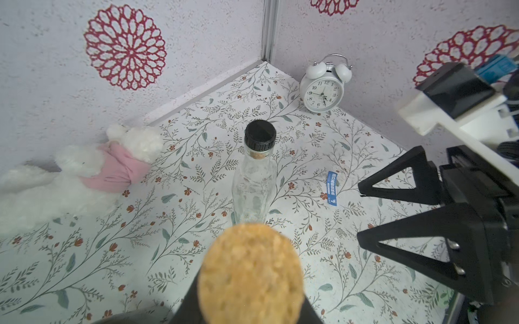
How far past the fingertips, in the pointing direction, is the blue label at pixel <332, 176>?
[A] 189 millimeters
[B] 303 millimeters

[B]

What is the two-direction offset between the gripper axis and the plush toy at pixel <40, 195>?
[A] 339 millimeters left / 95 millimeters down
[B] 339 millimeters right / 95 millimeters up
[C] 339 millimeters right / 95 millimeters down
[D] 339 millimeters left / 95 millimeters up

[A]

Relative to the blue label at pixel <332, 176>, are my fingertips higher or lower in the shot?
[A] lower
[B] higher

[A]

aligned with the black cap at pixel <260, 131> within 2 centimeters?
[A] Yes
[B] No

[B]

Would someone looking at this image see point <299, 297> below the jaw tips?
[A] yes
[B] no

[A]

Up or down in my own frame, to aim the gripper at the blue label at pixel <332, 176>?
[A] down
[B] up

[A]

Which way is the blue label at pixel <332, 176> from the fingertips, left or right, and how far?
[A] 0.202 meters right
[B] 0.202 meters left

[A]

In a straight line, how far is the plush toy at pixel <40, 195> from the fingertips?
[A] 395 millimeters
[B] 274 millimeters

[A]

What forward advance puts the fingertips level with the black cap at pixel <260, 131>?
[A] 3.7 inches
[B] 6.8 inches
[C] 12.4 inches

[A]

